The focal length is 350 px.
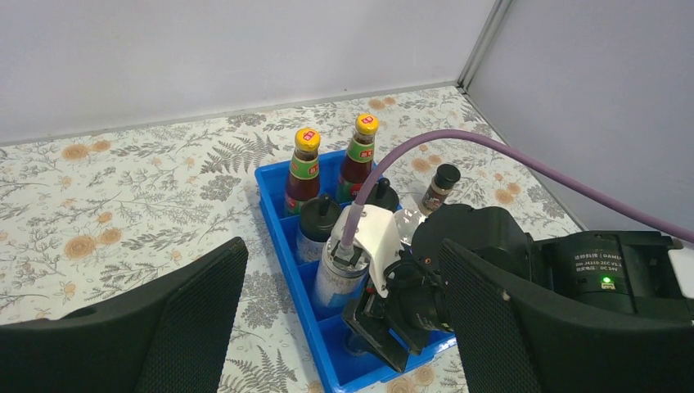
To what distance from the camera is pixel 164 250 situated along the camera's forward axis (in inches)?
21.13

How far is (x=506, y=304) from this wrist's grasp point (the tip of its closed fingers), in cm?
7.5

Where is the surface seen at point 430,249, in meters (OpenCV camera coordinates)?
(0.057, 0.035, 0.248)

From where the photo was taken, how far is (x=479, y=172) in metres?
0.758

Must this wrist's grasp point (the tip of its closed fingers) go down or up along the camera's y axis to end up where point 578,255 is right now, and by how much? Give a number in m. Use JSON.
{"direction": "down", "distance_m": 0.020}

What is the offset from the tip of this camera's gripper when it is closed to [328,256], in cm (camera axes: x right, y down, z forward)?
(-2.1, 4.5, 25.1)

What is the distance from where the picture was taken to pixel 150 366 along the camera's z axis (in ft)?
0.250

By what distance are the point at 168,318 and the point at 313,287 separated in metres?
0.412

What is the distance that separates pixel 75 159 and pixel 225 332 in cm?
66.3

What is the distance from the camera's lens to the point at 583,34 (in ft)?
2.252

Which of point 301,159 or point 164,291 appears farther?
point 301,159

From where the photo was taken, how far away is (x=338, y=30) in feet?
2.341

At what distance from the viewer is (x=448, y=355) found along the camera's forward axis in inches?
20.16

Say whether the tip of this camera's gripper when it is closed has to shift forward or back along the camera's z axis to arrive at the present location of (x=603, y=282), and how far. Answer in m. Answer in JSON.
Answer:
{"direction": "forward", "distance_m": 0.075}

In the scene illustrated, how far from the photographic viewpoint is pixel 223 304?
120mm

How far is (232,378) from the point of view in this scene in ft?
1.475

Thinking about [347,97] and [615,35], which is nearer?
[615,35]

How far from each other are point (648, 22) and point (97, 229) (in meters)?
0.964

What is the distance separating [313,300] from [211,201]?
0.252m

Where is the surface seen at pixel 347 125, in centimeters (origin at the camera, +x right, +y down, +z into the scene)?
(-0.3, -16.5, 77.9)

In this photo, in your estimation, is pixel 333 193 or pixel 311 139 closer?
pixel 311 139

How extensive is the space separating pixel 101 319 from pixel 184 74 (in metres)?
0.694

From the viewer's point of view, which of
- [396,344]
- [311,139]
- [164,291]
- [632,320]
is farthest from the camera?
[311,139]

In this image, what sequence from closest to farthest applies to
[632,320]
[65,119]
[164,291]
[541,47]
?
[632,320], [164,291], [65,119], [541,47]

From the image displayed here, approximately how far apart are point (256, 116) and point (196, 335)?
2.302 feet

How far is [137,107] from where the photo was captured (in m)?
0.667

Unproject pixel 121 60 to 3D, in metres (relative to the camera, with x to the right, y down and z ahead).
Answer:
(-0.385, -0.237, 0.590)
